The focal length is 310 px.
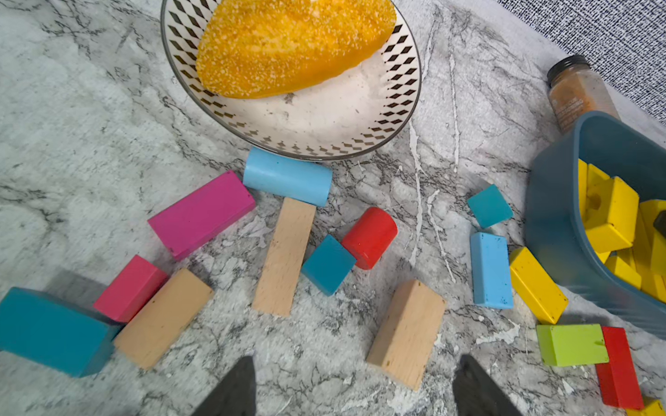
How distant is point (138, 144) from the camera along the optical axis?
0.735 ft

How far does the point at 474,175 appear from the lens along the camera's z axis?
0.295 m

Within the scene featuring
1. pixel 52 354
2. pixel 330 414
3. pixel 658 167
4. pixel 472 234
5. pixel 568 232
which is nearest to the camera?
pixel 52 354

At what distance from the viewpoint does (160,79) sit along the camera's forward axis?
0.792 ft

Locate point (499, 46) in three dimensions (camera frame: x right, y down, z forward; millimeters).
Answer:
(207, -187, 363)

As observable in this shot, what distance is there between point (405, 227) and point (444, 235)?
3.8 cm

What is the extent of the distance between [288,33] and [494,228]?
23.5 cm

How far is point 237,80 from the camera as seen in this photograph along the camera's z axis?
8.10 inches

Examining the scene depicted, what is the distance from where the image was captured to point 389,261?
247mm

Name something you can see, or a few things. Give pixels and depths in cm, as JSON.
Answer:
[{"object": "pale wood block", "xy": [406, 334], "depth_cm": 20.3}]

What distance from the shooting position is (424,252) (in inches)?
10.11

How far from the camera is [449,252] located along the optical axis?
26.3cm

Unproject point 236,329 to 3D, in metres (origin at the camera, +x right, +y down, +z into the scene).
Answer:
(-0.061, 0.073, 0.206)

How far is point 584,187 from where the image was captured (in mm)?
283

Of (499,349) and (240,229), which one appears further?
(499,349)

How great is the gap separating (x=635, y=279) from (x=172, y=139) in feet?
1.356

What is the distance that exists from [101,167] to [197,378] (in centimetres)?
14.2

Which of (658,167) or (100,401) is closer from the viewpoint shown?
(100,401)
